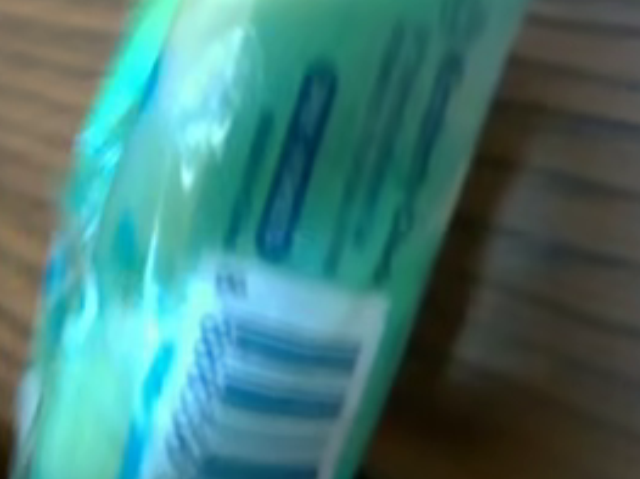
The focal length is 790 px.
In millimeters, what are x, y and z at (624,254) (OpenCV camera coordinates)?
(35, 1, 102)

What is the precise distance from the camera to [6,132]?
125 millimetres

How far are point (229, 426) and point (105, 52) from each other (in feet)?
0.237

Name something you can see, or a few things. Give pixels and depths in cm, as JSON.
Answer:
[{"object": "teal packet", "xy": [256, 254], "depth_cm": 6.7}]

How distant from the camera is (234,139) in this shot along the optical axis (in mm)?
64

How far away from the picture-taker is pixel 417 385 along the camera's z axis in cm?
10.9

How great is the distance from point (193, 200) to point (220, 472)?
0.024m

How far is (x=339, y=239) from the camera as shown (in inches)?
2.73

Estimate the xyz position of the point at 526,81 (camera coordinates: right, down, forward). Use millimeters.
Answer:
(25, -20, 103)

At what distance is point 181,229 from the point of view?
0.216ft

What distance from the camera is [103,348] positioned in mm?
70

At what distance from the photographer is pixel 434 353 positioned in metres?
0.108

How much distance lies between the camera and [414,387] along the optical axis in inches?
4.29

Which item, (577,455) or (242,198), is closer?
(242,198)

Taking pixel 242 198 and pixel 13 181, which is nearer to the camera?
pixel 242 198

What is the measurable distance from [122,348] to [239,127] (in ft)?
0.074
